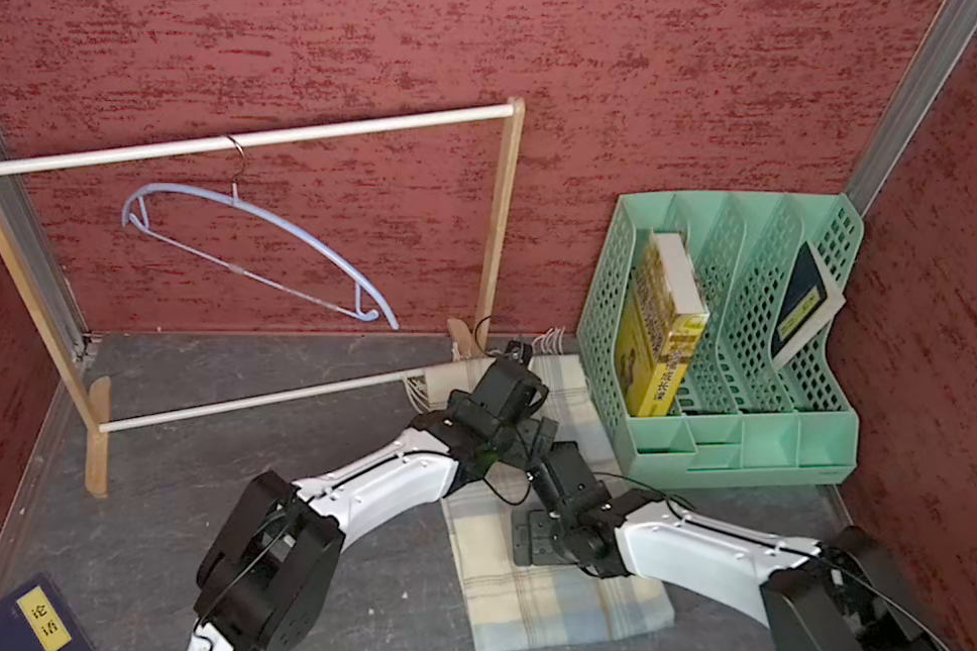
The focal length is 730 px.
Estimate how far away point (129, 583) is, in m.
0.944
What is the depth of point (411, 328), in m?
1.271
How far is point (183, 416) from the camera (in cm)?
110.9
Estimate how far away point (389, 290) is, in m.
1.193
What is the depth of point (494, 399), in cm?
77.0
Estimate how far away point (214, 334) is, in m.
1.237
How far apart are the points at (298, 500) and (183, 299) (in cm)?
72.2
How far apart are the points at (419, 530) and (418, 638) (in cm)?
15.2
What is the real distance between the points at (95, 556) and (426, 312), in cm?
63.4
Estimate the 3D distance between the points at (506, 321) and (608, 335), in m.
0.206
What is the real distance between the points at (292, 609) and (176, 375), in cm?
70.9
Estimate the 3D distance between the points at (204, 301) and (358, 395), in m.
0.311
